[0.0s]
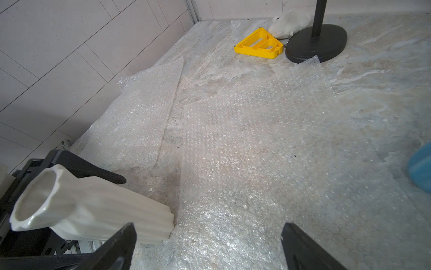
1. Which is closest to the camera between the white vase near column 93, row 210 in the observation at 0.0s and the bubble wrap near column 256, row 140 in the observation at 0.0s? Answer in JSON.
{"value": "white vase"}
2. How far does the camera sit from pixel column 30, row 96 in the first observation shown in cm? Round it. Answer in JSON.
{"value_cm": 48}
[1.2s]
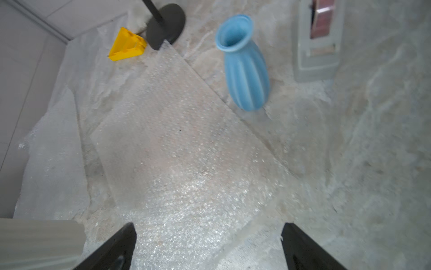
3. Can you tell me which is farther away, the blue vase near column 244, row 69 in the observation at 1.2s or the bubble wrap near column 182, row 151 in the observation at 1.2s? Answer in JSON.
{"value": "bubble wrap"}
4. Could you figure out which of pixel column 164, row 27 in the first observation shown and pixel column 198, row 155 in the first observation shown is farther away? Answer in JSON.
{"value": "pixel column 164, row 27 in the first observation shown"}
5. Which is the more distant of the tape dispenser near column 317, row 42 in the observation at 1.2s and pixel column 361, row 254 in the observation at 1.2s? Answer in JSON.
{"value": "tape dispenser near column 317, row 42 in the observation at 1.2s"}
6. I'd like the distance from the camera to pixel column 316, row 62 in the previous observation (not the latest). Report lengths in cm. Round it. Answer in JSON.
{"value_cm": 33}
